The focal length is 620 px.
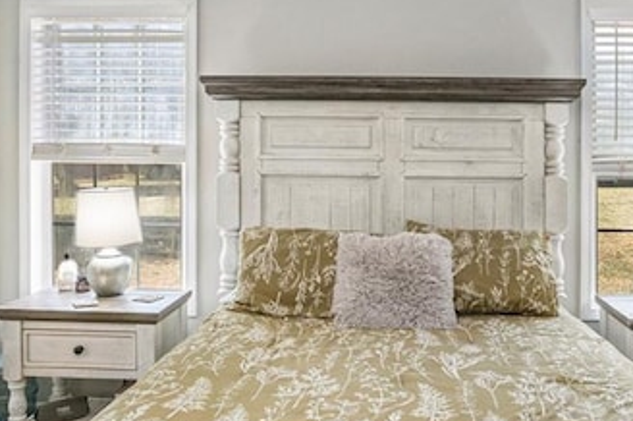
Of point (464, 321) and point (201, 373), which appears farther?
point (464, 321)

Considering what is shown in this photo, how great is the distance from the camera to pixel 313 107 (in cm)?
303

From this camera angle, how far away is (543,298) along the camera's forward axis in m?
2.54

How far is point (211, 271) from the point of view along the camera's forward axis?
11.0 ft

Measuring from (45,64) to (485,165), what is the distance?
92.0 inches

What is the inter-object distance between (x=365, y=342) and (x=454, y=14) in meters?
1.74

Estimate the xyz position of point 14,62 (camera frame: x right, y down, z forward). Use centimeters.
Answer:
(-155, -78, 339)

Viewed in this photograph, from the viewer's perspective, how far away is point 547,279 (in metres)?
2.57

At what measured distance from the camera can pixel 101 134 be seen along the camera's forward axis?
3.37 metres

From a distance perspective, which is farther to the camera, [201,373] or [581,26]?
[581,26]

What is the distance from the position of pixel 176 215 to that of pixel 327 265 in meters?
1.11

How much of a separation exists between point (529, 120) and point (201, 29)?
68.4 inches

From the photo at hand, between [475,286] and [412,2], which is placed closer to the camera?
[475,286]

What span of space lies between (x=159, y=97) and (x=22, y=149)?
763 mm

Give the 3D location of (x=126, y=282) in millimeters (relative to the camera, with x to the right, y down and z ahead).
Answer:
(-892, 333, 3162)

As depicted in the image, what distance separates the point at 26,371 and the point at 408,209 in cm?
185

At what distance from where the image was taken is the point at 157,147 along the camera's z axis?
332cm

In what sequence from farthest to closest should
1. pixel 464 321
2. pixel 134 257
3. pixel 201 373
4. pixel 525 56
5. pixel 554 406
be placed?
pixel 134 257 → pixel 525 56 → pixel 464 321 → pixel 201 373 → pixel 554 406

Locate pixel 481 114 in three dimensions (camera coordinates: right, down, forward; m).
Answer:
(0.81, -0.47, 2.91)

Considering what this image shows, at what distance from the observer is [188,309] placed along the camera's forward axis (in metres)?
3.37

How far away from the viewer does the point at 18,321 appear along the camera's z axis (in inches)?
116

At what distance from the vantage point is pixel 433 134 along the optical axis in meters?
2.95

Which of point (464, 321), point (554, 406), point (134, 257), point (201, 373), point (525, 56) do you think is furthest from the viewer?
point (134, 257)
